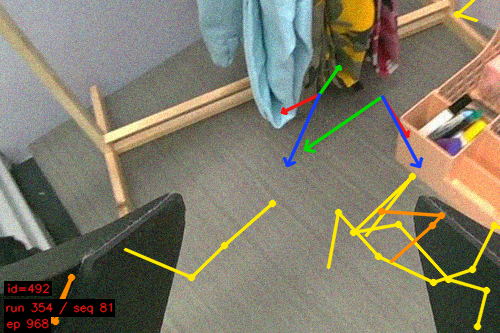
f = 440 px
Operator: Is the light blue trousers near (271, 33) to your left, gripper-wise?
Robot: Yes
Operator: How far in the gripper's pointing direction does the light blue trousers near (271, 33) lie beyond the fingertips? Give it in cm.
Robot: 29.7
